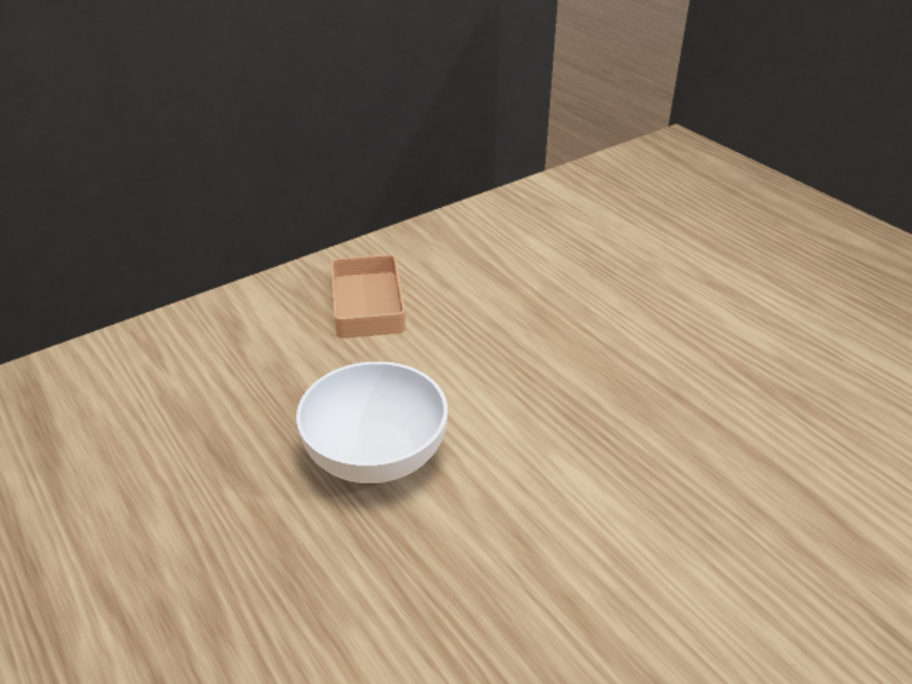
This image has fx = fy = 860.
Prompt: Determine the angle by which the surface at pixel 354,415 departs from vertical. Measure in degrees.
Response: About 53 degrees

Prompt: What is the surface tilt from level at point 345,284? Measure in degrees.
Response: About 0 degrees

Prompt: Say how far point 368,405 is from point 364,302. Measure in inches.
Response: About 5.6 inches

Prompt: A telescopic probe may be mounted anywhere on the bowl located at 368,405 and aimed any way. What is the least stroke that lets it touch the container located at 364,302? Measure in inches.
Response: About 3.3 inches

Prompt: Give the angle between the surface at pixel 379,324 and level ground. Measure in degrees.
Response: About 89 degrees

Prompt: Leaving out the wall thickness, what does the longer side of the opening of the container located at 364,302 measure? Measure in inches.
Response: About 3.4 inches

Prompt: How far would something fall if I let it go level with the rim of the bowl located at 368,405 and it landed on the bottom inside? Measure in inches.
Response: About 1.5 inches

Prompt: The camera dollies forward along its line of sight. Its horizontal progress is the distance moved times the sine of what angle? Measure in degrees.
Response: About 51 degrees

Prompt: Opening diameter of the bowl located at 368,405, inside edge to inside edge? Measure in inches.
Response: About 3.9 inches

